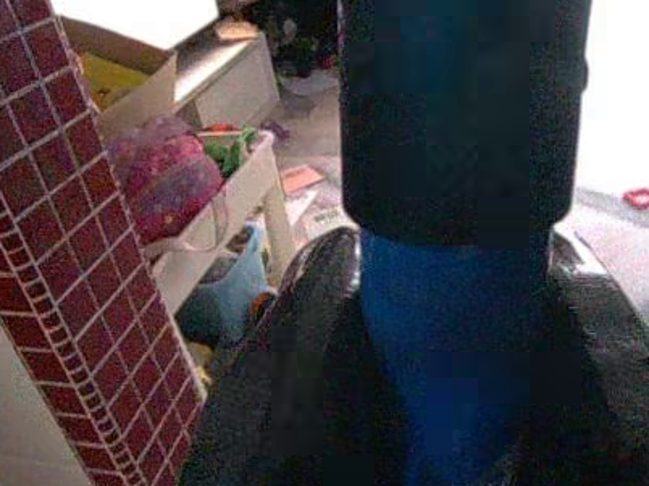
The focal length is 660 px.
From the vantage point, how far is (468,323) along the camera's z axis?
0.198 ft

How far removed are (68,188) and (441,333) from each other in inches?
27.13

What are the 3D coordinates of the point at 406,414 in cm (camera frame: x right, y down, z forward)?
(0.8, 1.8, 6.8)

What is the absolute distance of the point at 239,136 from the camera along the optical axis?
1215mm

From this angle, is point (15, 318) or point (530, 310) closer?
point (530, 310)

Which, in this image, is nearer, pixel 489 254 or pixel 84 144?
pixel 489 254

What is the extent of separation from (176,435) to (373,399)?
2.871 ft

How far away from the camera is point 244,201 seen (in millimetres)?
1119

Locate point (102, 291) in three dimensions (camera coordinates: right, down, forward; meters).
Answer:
(-0.241, 0.053, 0.744)

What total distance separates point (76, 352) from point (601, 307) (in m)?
0.70

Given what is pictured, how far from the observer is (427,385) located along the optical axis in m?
0.07

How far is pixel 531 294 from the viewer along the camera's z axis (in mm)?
62

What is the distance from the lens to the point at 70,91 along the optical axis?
0.69 m

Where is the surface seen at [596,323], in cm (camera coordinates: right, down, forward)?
(2.9, 0.8, 6.7)

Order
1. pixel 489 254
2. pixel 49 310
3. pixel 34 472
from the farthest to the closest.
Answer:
pixel 34 472 → pixel 49 310 → pixel 489 254

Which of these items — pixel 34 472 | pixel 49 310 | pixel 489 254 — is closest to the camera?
pixel 489 254

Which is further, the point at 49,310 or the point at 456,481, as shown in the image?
the point at 49,310

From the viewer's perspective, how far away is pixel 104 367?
2.454 feet

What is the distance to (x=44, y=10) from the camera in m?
0.66

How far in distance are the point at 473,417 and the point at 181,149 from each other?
96.5 centimetres

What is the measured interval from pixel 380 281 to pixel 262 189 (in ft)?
3.73

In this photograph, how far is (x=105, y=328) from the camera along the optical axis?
29.54 inches

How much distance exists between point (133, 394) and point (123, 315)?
9.6 centimetres
